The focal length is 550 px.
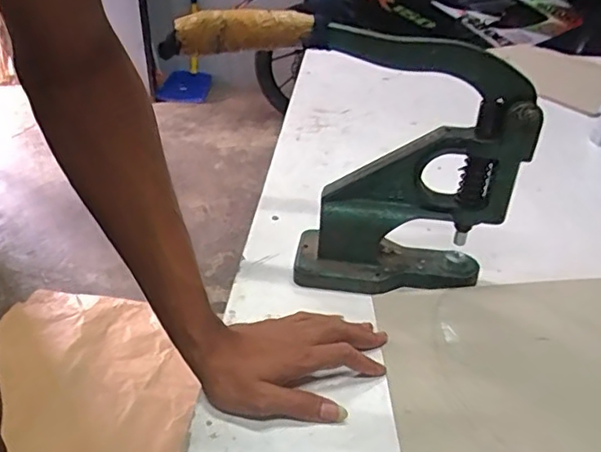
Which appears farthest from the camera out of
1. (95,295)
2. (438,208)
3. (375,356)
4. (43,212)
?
(43,212)

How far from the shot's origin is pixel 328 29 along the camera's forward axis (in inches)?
19.94

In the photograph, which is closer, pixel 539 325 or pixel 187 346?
pixel 187 346

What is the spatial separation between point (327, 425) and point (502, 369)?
0.519 ft

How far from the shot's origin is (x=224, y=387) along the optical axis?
1.415 feet

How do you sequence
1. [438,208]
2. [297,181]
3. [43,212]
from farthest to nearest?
[43,212]
[297,181]
[438,208]

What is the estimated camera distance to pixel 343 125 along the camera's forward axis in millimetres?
997

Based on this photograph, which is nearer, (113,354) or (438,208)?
(438,208)

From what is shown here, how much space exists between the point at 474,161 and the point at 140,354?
44.40 inches

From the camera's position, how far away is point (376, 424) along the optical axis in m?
0.437

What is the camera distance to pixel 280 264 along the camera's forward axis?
2.053ft

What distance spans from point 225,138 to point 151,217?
237.3 centimetres

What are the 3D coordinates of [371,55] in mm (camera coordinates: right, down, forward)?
(63, -153, 502)

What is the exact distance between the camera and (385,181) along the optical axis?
21.94 inches

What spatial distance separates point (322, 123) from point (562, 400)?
2.207ft

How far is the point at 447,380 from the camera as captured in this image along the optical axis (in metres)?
0.468

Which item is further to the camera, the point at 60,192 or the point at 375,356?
the point at 60,192

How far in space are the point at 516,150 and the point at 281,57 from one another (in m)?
2.477

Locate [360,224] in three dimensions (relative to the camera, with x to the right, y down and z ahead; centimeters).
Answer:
(6.2, -0.2, 57.2)

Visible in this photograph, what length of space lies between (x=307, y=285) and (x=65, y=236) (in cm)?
160.1

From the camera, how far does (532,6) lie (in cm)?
245.0

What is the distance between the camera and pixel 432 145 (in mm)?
543

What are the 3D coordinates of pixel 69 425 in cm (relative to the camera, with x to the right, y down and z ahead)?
(-52.2, 44.9, 122.2)
